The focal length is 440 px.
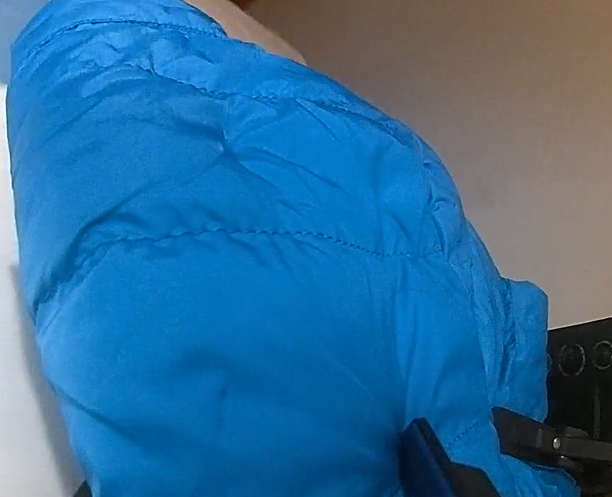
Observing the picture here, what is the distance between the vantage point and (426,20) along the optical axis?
0.993m

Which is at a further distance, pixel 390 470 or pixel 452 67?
pixel 452 67

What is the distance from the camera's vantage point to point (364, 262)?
0.363ft

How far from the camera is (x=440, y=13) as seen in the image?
96.9 centimetres

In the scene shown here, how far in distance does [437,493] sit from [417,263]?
0.066 metres

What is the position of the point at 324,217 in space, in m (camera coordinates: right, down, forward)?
(0.005, -0.008, 0.111)

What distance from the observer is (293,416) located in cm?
7.9

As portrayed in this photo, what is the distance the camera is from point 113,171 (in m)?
0.091

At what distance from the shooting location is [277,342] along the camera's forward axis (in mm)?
84

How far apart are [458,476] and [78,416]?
7.9 cm

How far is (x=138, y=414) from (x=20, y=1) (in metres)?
0.321

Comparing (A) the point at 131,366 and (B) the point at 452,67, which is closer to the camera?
(A) the point at 131,366

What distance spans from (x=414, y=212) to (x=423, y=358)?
0.045 metres

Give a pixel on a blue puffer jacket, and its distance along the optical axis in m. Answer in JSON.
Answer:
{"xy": [255, 311], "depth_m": 0.084}

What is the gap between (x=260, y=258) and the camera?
0.091m

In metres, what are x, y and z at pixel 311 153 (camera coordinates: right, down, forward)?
(0.002, -0.027, 0.121)

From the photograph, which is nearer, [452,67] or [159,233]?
[159,233]

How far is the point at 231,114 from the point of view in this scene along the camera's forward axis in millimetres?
119
